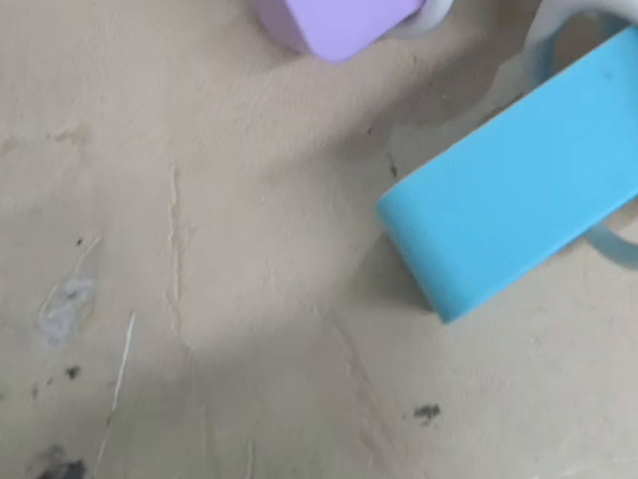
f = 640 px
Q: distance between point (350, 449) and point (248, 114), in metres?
About 0.093 meters apart.

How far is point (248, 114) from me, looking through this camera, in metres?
0.196 meters, roughly.

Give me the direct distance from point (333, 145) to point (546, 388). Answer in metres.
Around 0.089 meters, point to point.

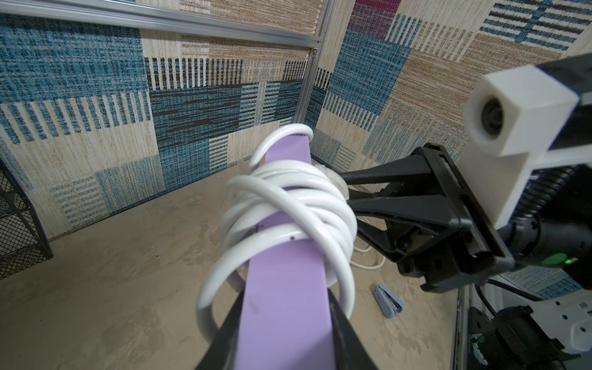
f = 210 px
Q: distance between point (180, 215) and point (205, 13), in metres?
About 0.420 meters apart.

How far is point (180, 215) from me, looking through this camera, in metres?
0.510 meters, roughly.

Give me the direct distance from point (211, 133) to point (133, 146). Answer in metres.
Around 0.199 meters, point to point.

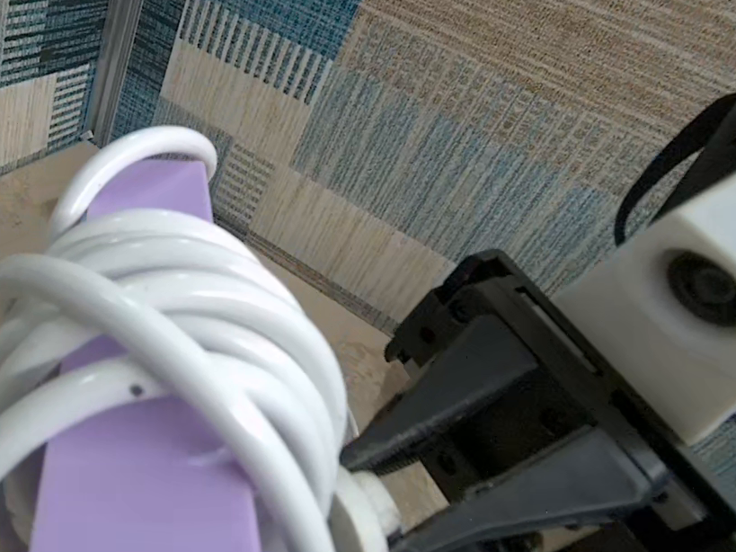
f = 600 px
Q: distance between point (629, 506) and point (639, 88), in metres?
About 0.569 meters apart.

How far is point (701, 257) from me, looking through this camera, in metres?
0.182 meters, roughly.

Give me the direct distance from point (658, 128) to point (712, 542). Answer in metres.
Around 0.547 meters, point to point.

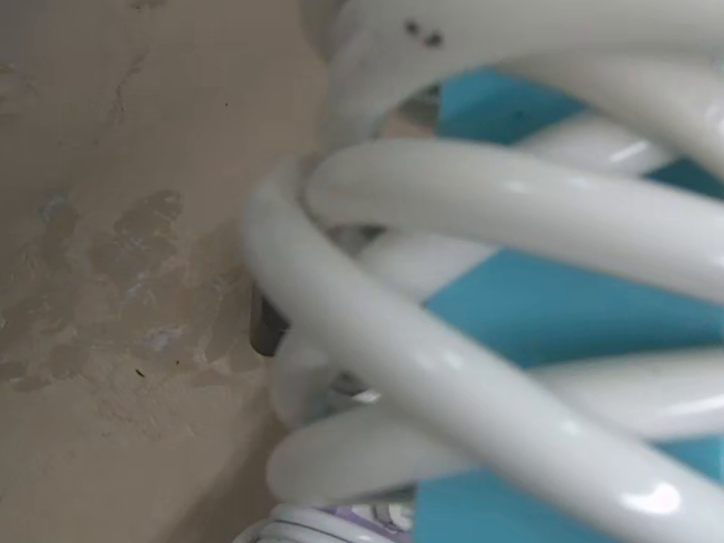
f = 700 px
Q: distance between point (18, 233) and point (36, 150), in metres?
About 0.052 meters apart.

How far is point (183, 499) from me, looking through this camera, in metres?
0.391 meters, roughly.

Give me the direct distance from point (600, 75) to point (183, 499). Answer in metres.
Around 0.369 meters, point to point.

